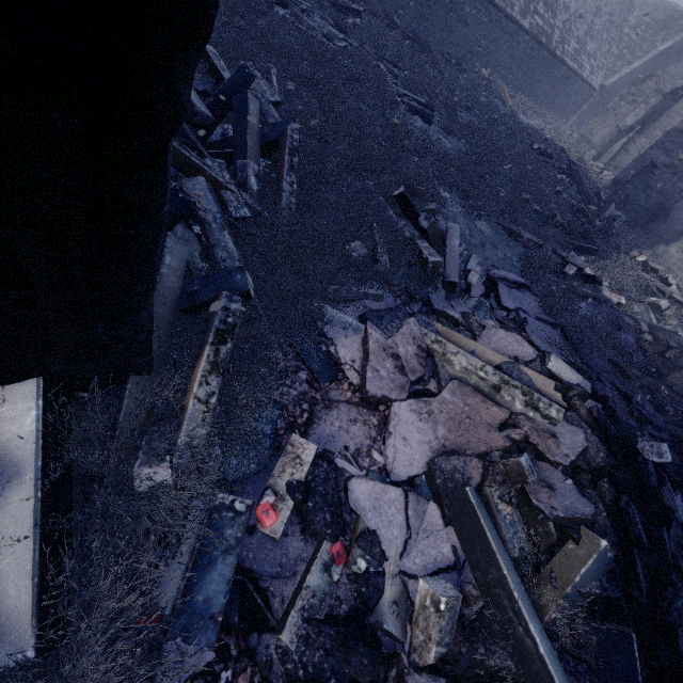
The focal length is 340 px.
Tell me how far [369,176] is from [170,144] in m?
4.61

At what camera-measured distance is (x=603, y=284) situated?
661cm

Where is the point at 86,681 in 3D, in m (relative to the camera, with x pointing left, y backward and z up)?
(1.02, -1.37, -1.36)

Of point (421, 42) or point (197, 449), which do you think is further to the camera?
point (421, 42)

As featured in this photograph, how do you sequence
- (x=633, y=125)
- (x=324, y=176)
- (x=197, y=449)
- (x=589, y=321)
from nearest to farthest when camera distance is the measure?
(x=197, y=449) → (x=324, y=176) → (x=589, y=321) → (x=633, y=125)

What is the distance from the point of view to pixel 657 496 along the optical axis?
3.03m

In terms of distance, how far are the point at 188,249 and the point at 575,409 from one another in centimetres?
386

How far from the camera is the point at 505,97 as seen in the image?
60.8 feet

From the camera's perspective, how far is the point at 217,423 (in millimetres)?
2246

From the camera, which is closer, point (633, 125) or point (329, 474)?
point (329, 474)

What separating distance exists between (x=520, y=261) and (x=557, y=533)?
5.41 meters

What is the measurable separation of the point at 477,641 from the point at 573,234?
906 centimetres

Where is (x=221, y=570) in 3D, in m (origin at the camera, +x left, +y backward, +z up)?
(0.67, -1.91, -1.28)

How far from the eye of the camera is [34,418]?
5.17ft

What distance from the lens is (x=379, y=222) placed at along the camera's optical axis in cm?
429

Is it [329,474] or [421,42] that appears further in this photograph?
[421,42]

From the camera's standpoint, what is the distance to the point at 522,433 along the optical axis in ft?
10.3

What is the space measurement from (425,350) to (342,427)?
4.22 ft

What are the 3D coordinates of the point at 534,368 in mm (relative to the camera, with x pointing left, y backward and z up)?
(-2232, -3957, -315)

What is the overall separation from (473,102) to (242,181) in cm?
1441

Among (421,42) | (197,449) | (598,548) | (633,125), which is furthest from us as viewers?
(633,125)

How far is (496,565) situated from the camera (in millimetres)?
2328

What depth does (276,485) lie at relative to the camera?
2285mm
